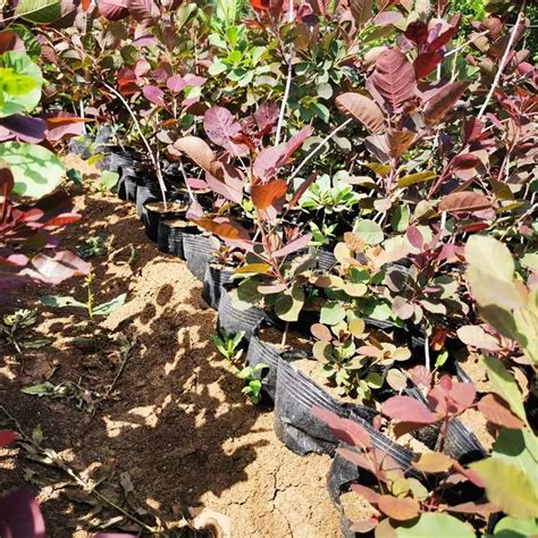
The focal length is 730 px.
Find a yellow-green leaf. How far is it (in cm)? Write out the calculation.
Location: (417, 178)
Edge pixels: (398, 183), (435, 174)
Size in the image = sqrt((435 - 398)^2 + (183 - 174)^2) = 38 px
Actual size ≈ 6.5 cm
Depth = focal length * actual size / size in the image = 730 * 6.5 / 38 = 124.9 cm
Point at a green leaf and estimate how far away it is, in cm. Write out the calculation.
Location: (505, 386)
Edge pixels: (487, 356), (526, 421)
Size in the image = sqrt((526 - 487)^2 + (421 - 356)^2) = 76 px
Actual size ≈ 8.4 cm
Depth = focal length * actual size / size in the image = 730 * 8.4 / 76 = 80.7 cm
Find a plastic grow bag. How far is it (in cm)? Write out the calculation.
Location: (301, 411)
Edge pixels: (277, 368), (335, 448)
Size in the image = sqrt((335 - 277)^2 + (448 - 368)^2) = 99 px
Actual size ≈ 18.1 cm
Depth = focal length * actual size / size in the image = 730 * 18.1 / 99 = 133.5 cm
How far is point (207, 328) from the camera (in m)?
1.636
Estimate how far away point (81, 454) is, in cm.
130.3
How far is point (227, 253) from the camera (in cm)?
168.9
